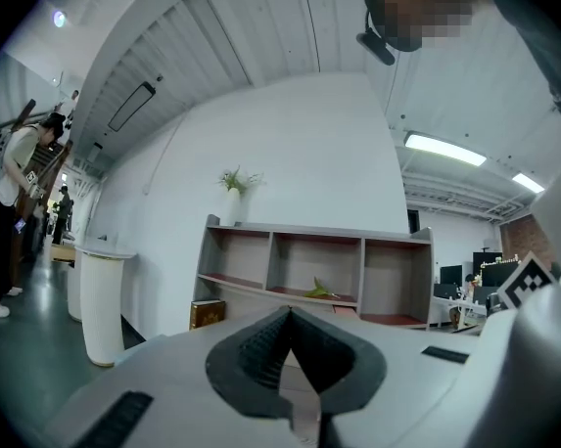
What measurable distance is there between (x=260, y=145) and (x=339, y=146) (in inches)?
18.16

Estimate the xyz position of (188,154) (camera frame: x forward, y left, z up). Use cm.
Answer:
(109.1, 77.8, 60.1)

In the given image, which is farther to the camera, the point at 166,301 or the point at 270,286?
the point at 166,301

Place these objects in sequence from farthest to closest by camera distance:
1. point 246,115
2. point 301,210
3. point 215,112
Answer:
1. point 215,112
2. point 246,115
3. point 301,210

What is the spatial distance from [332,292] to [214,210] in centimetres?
72.7

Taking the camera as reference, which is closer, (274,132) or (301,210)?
(301,210)

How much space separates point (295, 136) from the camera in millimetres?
808

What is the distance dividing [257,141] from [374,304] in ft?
3.493

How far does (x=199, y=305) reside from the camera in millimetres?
490

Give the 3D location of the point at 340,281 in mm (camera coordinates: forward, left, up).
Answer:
(520, -232, -222)

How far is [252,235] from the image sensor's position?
2.072 feet

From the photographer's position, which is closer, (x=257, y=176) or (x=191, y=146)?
(x=257, y=176)

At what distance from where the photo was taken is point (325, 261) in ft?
1.832

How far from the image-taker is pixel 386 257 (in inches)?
19.38

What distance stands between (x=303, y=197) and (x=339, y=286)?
416mm

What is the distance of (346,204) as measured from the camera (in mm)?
609

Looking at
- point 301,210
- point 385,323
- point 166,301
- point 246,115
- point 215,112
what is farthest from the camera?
point 215,112

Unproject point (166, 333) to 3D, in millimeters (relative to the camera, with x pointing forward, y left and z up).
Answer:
(669, 742, -684)

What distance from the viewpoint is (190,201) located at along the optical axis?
0.890 m

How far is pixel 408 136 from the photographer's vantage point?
1.055 metres

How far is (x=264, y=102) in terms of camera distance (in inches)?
40.47

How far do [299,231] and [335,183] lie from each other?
332mm

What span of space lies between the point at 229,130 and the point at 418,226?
145.26 inches
